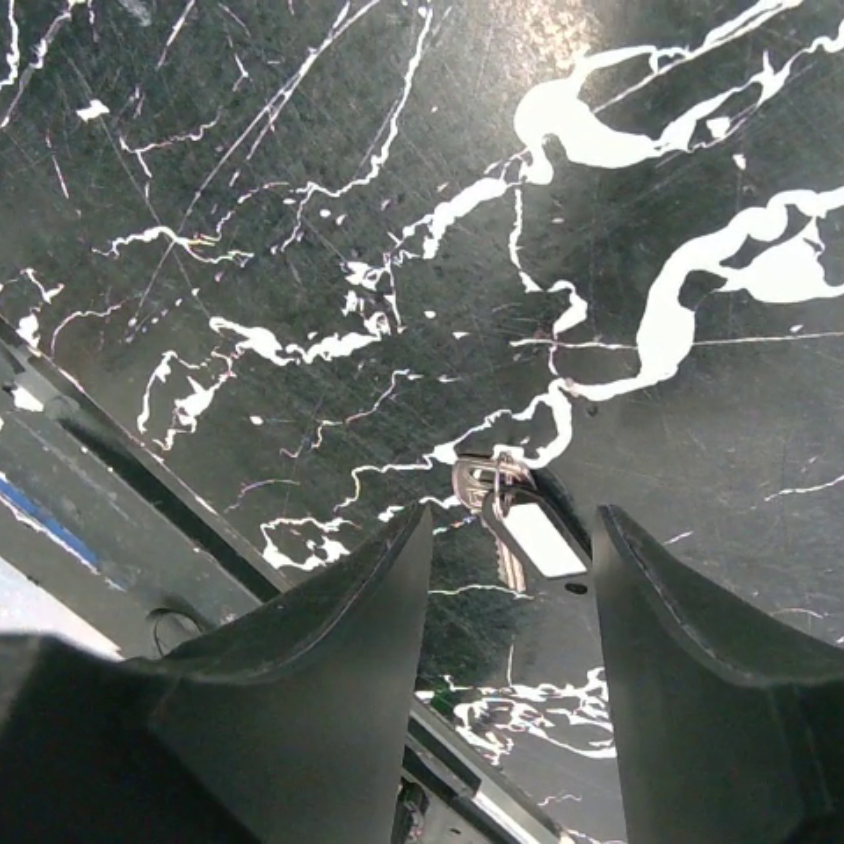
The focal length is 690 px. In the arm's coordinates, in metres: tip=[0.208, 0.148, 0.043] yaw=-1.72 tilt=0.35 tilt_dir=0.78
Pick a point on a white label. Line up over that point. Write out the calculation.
White label: at (526, 523)
Where the gripper would land: (548, 433)
Error right in the picture ≈ -0.005 m
Error up in the picture ≈ -0.029 m
Picture right, in the arm's axes = (cos(yaw), sin(yaw)) = (cos(-1.72), sin(-1.72)) = (-0.149, -0.989)
Picture up, in the arm's axes = (-sin(yaw), cos(yaw)) = (0.989, -0.149)
Move = error right × picture right + error up × picture up = -0.005 × (-0.149, -0.989) + (-0.029) × (0.989, -0.149) = (-0.028, 0.009) m
Target = tip + move = (0.208, 0.148) + (-0.028, 0.009) = (0.180, 0.157) m
Length of the move = √((-0.028)² + 0.009²) = 0.029 m
Already lined up (within 0.02 m)? 0.029 ≥ 0.02, so no
